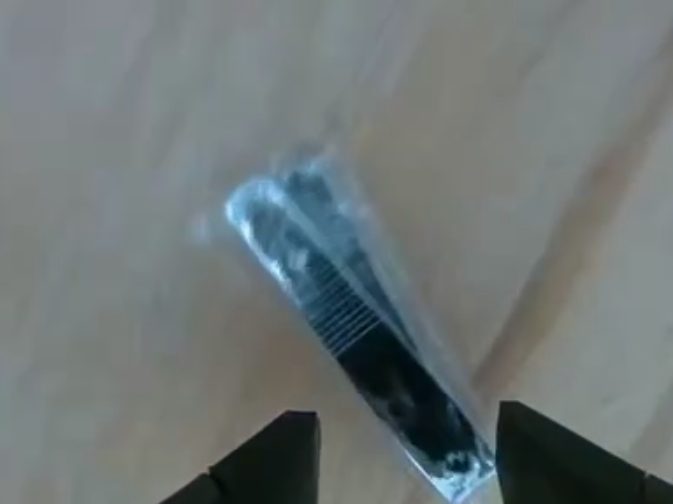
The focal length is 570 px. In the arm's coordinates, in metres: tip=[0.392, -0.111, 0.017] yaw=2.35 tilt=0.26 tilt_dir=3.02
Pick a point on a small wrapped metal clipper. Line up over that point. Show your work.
Small wrapped metal clipper: pixel (357, 334)
Going straight down, the gripper lands at: (395, 408)
Offset right in the image ~ -0.008 m
Offset up in the image ~ 0.016 m
Image right, in the arm's axes = (cos(yaw), sin(yaw)) = (cos(2.35), sin(2.35)) = (-0.703, 0.711)
Image up, in the arm's axes = (-sin(yaw), cos(yaw)) = (-0.711, -0.703)
Move = offset right * image right + offset up * image up = -0.008 * (-0.703, 0.711) + 0.016 * (-0.711, -0.703) = (-0.006, -0.017) m
New position = tip + move = (0.392, -0.111) + (-0.006, -0.017) = (0.386, -0.128) m
Length of the move = sqrt((-0.006)**2 + (-0.017)**2) = 0.018 m
Already lined up (within 0.02 m)? 0.018 < 0.02, so yes
